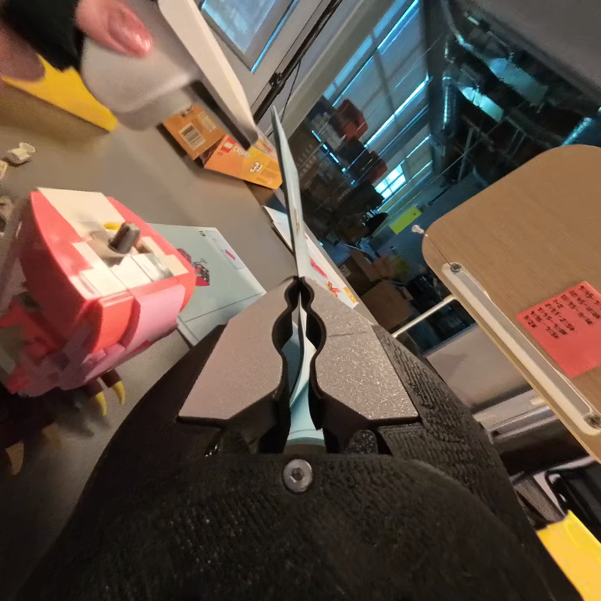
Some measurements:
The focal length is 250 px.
The surface at 464,10 is at a depth of 264.5 cm.
The surface at 407,306 is at a depth of 272.3 cm.
The surface at 159,203 is at a depth of 24.3 cm.
The surface at 582,526 is at a depth of 22.8 cm.
The surface at 88,472 is at a depth of 10.2 cm.
The surface at 191,187 is at a depth of 31.0 cm.
